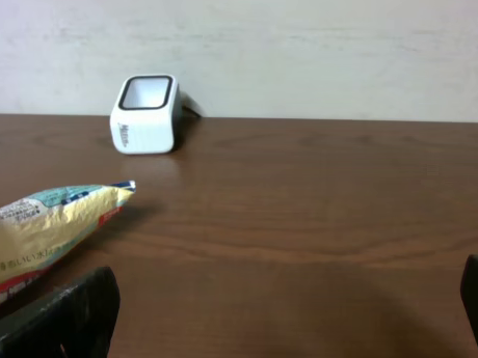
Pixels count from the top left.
[request] how much to nudge the hand left or right for the pale yellow plastic snack bag near 14,242
Options: right by 20 cm | left by 20 cm
[reply] left by 20 cm
[request] Tell me the along-axis distance from the gripper's tips to the pale yellow plastic snack bag near 14,242.
Options: 13 cm | 4 cm | 7 cm
[reply] 13 cm
